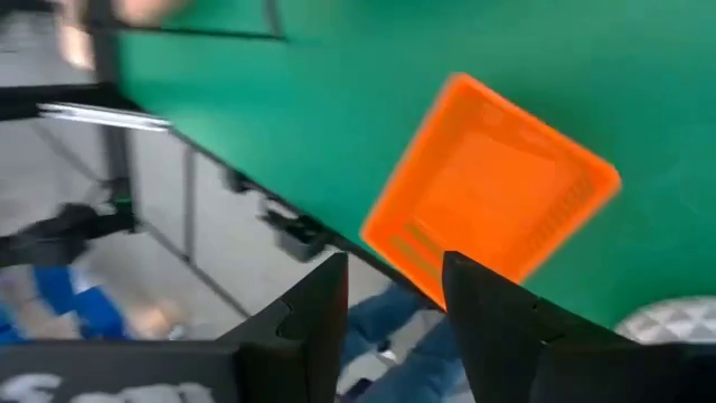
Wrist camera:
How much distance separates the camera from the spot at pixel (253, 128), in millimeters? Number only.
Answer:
432
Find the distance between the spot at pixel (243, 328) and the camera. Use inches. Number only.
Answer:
2.4
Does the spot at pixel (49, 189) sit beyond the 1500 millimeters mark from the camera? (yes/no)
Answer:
Yes.
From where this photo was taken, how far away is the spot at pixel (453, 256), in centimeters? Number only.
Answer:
10.0
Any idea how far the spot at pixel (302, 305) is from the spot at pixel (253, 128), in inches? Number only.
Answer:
15.6
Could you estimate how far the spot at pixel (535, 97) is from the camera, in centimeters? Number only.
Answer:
25.4
